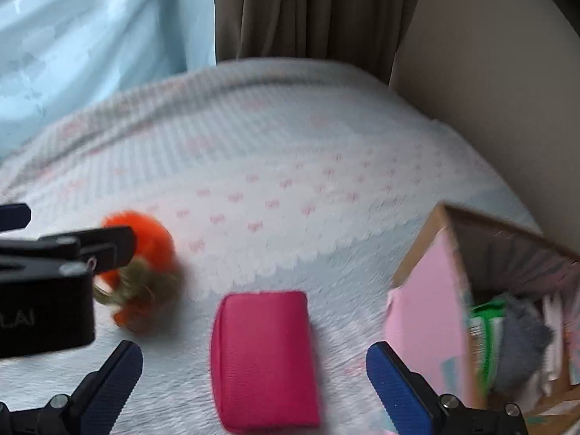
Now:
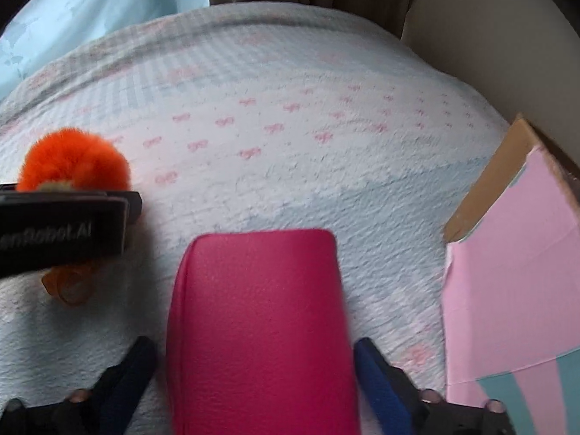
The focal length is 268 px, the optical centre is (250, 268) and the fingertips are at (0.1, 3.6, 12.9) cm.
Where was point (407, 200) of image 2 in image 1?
[365, 258]
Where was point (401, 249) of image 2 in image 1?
[357, 294]
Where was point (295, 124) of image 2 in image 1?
[287, 199]
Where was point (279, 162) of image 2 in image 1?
[275, 233]
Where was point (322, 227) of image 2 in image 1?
[300, 285]
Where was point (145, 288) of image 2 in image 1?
[188, 322]
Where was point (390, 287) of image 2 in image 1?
[347, 320]
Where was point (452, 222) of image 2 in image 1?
[398, 272]
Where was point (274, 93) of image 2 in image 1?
[273, 169]
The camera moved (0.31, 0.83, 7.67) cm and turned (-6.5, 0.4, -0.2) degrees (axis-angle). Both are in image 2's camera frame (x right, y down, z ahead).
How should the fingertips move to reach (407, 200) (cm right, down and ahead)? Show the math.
In image 1: (365, 258)
Lens distortion: too large to triangulate
Depth by eye ≈ 14.3 cm
Right of the camera ≈ 9.8 cm
Down from the camera ≈ -4.3 cm
From the fingertips = (right, down, depth) - fingertips = (9.8, -4.3, 14.3) - (0.1, 3.6, 12.9) = (9.7, -7.9, 1.4) cm
If I closed now, would that point be between the fingertips? no
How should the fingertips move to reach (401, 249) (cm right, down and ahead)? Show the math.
In image 1: (357, 294)
Lens distortion: too large to triangulate
Depth by eye ≈ 12.6 cm
Right of the camera ≈ 8.0 cm
Down from the camera ≈ -1.0 cm
From the fingertips = (right, down, depth) - fingertips = (8.0, -1.0, 12.6) - (0.1, 3.6, 12.9) = (7.9, -4.6, -0.3) cm
If I closed now, would that point be between the fingertips? no
